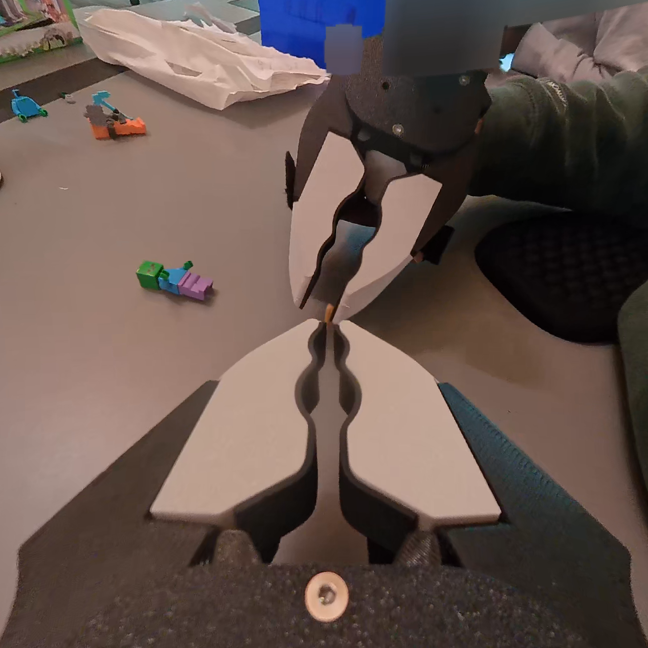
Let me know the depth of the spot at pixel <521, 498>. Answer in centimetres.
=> ~6.4 centimetres.
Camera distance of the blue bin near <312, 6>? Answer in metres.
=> ~0.524 metres.
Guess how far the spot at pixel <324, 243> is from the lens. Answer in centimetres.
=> ~19.5 centimetres.
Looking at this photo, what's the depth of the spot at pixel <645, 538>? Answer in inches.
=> ~6.6 inches.
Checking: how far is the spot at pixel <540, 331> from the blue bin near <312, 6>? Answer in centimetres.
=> ~54.0 centimetres.
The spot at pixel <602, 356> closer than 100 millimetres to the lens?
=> Nope.
